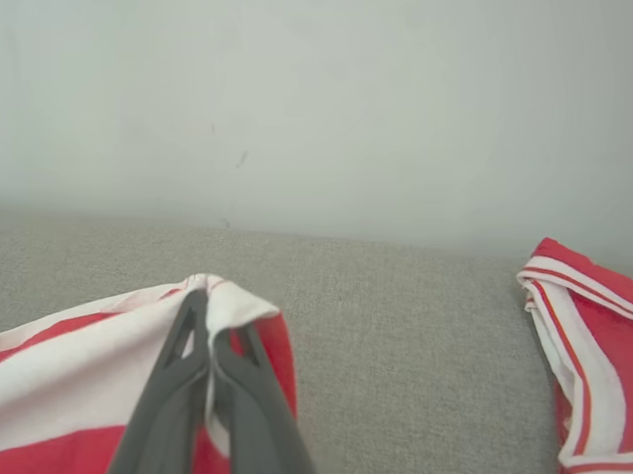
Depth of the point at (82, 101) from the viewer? 0.488 m.
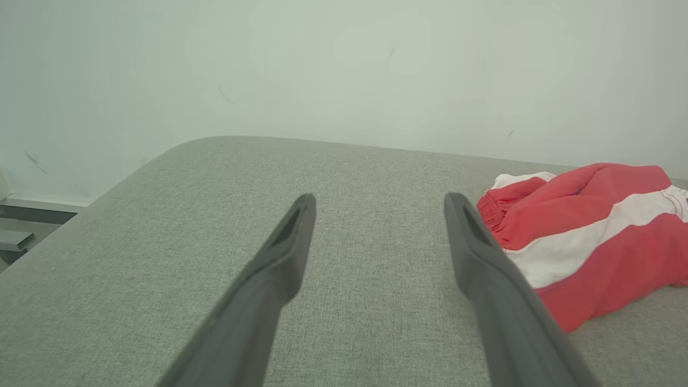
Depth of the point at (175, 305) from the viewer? 0.243 m.
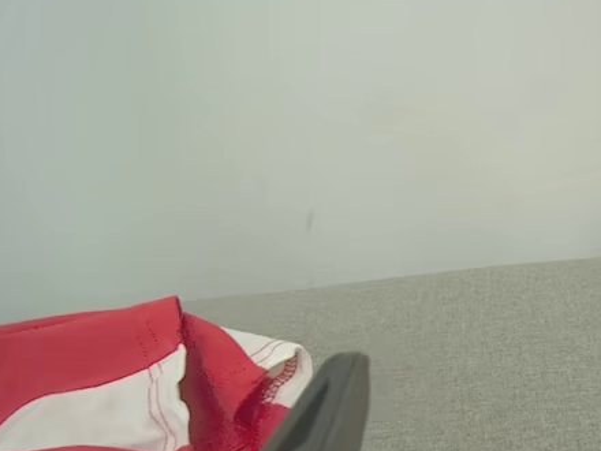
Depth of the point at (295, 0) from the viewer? 0.585 m.
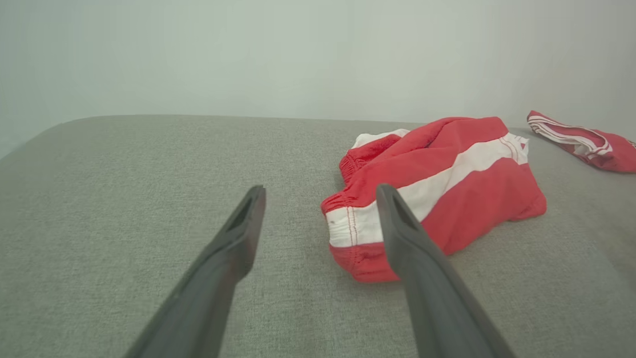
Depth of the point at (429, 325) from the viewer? 0.062 m.
